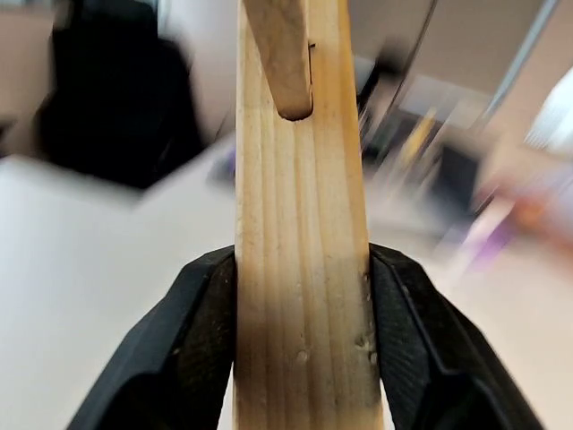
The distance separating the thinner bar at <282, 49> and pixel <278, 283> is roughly six centimetres.
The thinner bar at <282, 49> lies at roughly seven centimetres from the camera.
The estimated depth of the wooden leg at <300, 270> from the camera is eight centimetres.
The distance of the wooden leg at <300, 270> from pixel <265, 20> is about seven centimetres.
